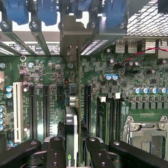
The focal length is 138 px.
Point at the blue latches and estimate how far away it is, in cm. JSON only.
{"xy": [15, 10], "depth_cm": 8.1}
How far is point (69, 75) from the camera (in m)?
0.21
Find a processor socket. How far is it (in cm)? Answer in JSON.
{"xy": [147, 134], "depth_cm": 21.4}
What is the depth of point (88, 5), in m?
0.09
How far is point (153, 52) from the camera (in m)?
0.18
